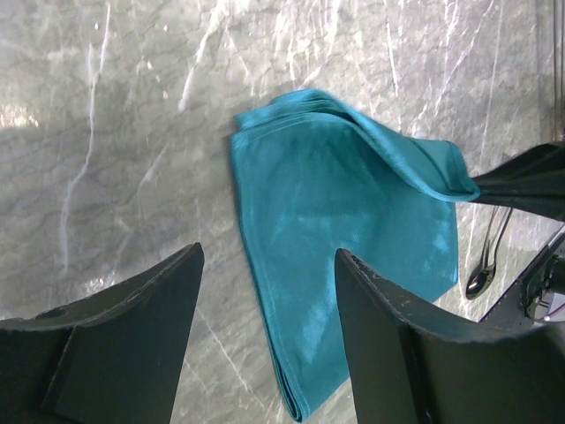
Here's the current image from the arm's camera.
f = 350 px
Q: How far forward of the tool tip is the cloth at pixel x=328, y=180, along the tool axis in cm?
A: 10.7 centimeters or so.
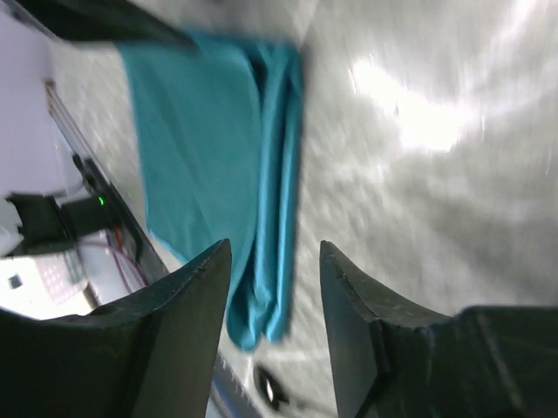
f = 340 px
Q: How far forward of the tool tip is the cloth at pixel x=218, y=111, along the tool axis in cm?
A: 14.1 centimeters or so.
